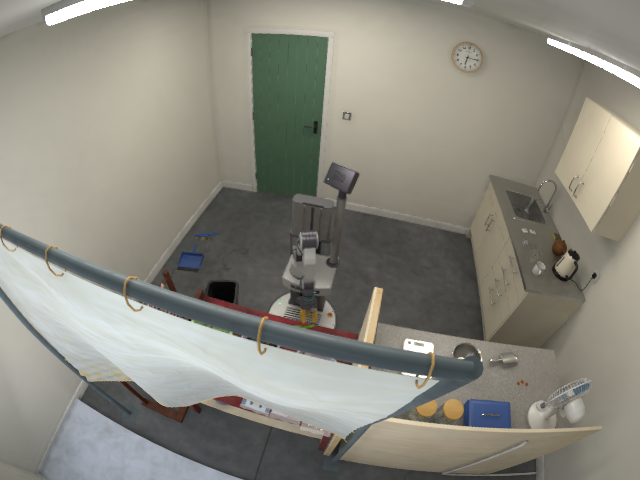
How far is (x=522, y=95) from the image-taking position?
2.473 meters

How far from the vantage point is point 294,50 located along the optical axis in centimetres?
276.2

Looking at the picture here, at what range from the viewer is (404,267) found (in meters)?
3.276

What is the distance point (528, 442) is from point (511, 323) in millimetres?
1300

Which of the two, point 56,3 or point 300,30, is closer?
point 56,3

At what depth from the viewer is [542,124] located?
2.586m

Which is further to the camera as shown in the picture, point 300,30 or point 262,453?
point 300,30

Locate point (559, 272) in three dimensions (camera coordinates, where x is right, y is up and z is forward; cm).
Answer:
(186.8, -25.4, 201.4)

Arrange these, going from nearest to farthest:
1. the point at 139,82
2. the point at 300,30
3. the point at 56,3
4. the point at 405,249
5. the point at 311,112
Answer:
the point at 56,3
the point at 139,82
the point at 300,30
the point at 311,112
the point at 405,249

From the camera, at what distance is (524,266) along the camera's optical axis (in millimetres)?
2107

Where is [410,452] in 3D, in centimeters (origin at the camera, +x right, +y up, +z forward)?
(48.0, -112.7, 139.9)

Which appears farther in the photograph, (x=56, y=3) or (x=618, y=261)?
(x=618, y=261)

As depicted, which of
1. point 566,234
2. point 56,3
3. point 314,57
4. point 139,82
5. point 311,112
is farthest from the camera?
point 311,112

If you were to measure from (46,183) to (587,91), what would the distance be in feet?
14.248

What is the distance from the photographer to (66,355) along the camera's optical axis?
1249 mm

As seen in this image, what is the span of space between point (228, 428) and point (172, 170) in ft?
7.850

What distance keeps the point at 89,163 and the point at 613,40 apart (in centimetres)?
271.0

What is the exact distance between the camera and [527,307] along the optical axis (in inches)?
81.29

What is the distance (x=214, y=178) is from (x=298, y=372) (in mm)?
3782

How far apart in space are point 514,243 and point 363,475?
83.32 inches

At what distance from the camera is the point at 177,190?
308.6 cm

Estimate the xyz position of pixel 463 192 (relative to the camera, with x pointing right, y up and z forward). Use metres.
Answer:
(1.633, 0.540, 3.380)

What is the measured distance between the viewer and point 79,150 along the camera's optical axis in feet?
5.561
